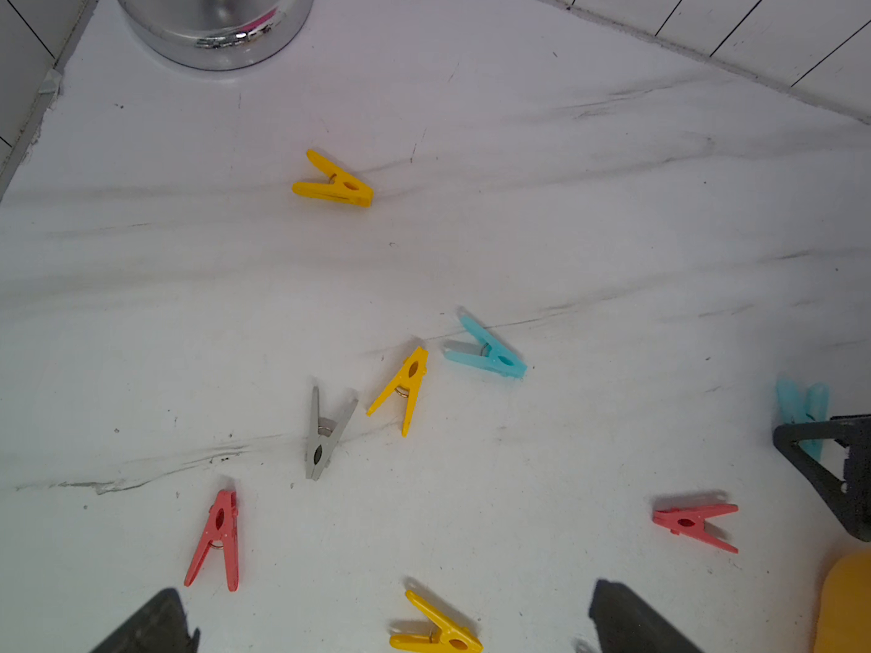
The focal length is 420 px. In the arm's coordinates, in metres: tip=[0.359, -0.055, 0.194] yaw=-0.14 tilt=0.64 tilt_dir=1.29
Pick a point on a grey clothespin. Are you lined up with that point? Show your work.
Grey clothespin: pixel (325, 430)
Spot straight below the gripper: (349, 495)
Offset right in the image ≈ -0.017 m
Offset up in the image ≈ 0.040 m
Image right, in the arm's axes = (cos(yaw), sin(yaw)) = (cos(-0.14), sin(-0.14)) = (0.990, -0.140)
Image up, in the arm's axes = (-sin(yaw), cos(yaw)) = (0.140, 0.990)
Move = offset right × image right + offset up × image up = -0.017 × (0.990, -0.140) + 0.040 × (0.140, 0.990) = (-0.011, 0.042) m
Goal = tip + move = (0.359, -0.055) + (-0.011, 0.042) = (0.348, -0.013) m
Distance to move = √((-0.011)² + 0.042²) = 0.043 m
Lined up (within 0.02 m)? 0.043 ≥ 0.02, so no
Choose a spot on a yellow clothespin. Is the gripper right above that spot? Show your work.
Yellow clothespin: pixel (345, 188)
Spot straight below the gripper: (349, 495)
Offset right in the image ≈ -0.004 m
Offset up in the image ≈ 0.198 m
Image right, in the arm's axes = (cos(yaw), sin(yaw)) = (cos(-0.14), sin(-0.14)) = (0.990, -0.140)
Image up, in the arm's axes = (-sin(yaw), cos(yaw)) = (0.140, 0.990)
Move = offset right × image right + offset up × image up = -0.004 × (0.990, -0.140) + 0.198 × (0.140, 0.990) = (0.024, 0.197) m
Goal = tip + move = (0.359, -0.055) + (0.024, 0.197) = (0.383, 0.142) m
Distance to move = √(0.024² + 0.197²) = 0.198 m
Lined up (within 0.02 m)? 0.198 ≥ 0.02, so no
